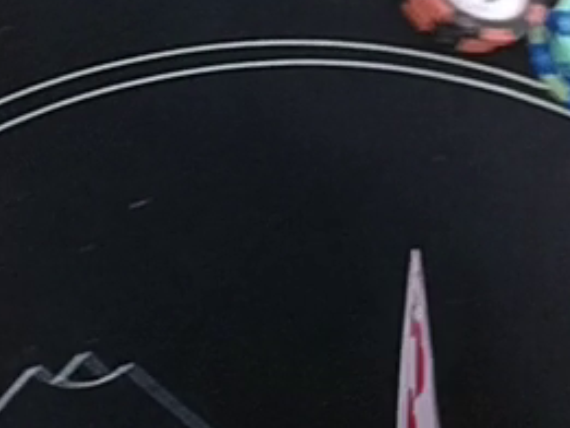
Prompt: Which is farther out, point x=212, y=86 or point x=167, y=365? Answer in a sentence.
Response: That would be point x=212, y=86.

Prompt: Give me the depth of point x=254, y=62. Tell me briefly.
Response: 18.7 cm or so.

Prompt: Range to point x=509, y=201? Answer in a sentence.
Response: Point x=509, y=201 sits about 18.7 cm away.

